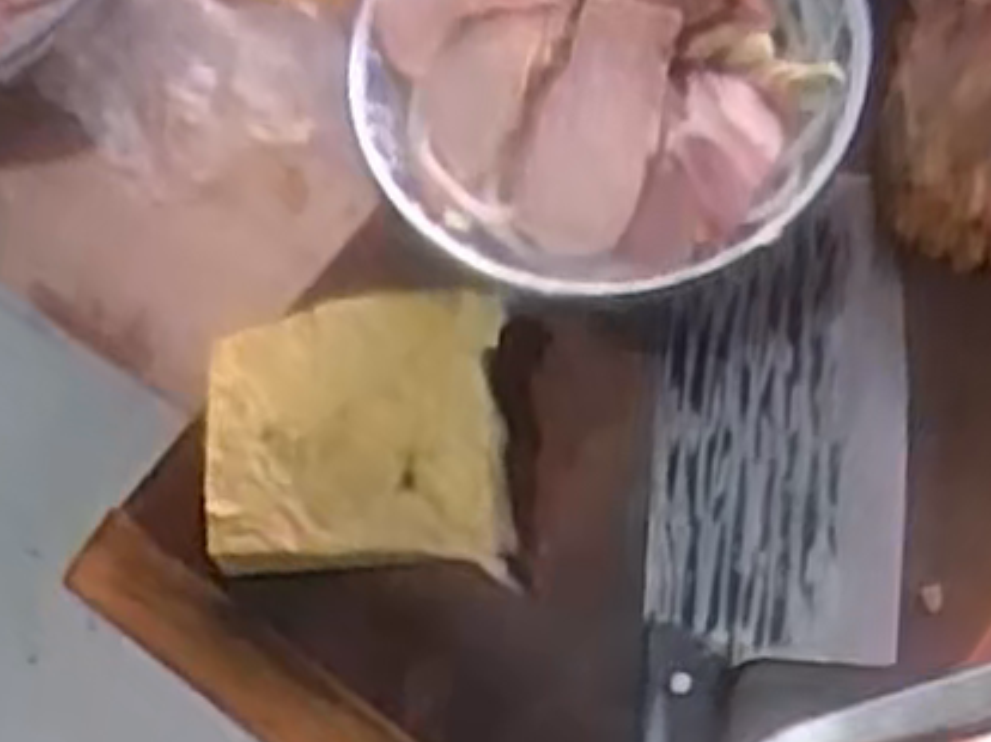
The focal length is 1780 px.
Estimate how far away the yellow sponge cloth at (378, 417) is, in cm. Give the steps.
Edges: (202, 435), (506, 435)
Actual size ≈ 11.3 cm
Size in the image = 506 − 202 = 304 px
Distance from the camera = focal length × actual size ÷ size in the image = 1780 × 11.3 ÷ 304 = 66.2 cm
